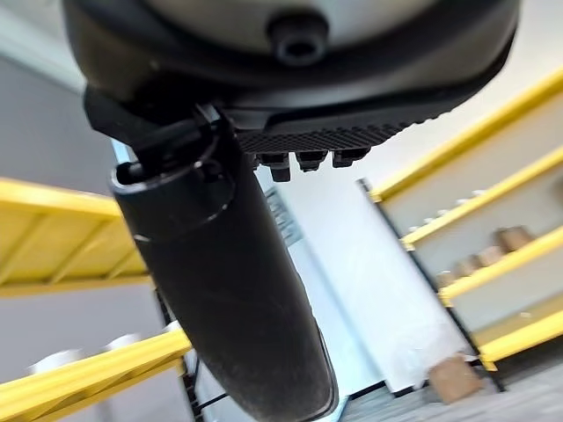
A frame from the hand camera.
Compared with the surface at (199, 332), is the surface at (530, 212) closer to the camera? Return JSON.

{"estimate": false}

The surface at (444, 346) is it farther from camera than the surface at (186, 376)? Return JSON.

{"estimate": true}

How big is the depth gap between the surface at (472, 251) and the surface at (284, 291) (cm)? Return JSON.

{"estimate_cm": 149}

